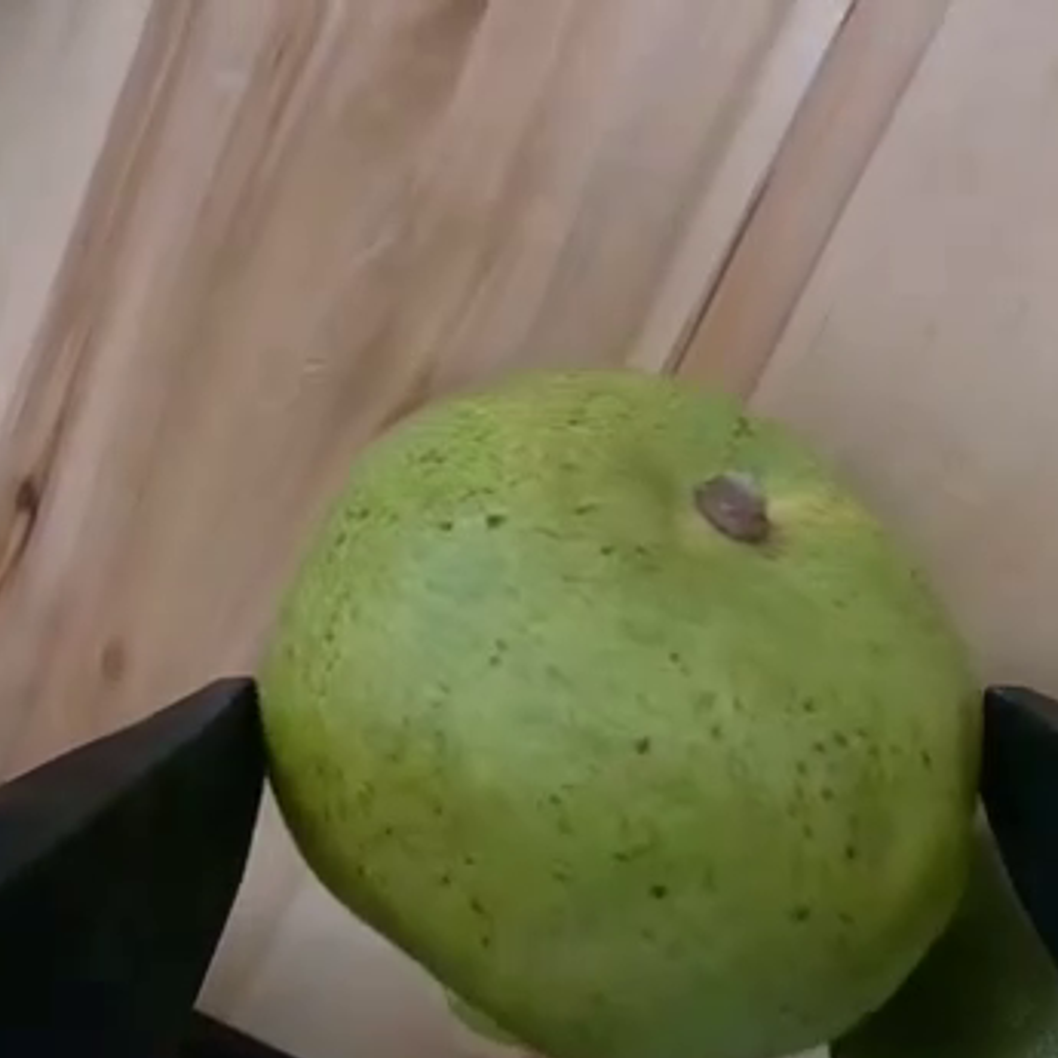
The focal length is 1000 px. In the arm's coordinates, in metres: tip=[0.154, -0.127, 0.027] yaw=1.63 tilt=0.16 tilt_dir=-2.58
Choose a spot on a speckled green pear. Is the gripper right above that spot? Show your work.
Speckled green pear: pixel (608, 676)
Where the gripper would land: (644, 733)
Gap right in the picture ≈ -0.004 m
Gap up in the picture ≈ 0.015 m
Picture right, in the arm's axes = (cos(yaw), sin(yaw)) = (cos(1.63), sin(1.63)) = (-0.059, 0.998)
Picture up, in the arm's axes = (-sin(yaw), cos(yaw)) = (-0.998, -0.059)
Move = gap right * picture right + gap up * picture up = -0.004 * (-0.059, 0.998) + 0.015 * (-0.998, -0.059) = (-0.015, -0.005) m
Target = tip + move = (0.154, -0.127) + (-0.015, -0.005) = (0.139, -0.132) m
Distance to move = sqrt((-0.015)^2 + (-0.005)^2) = 0.016 m
Lined up (within 0.02 m)? 0.016 < 0.02, so yes
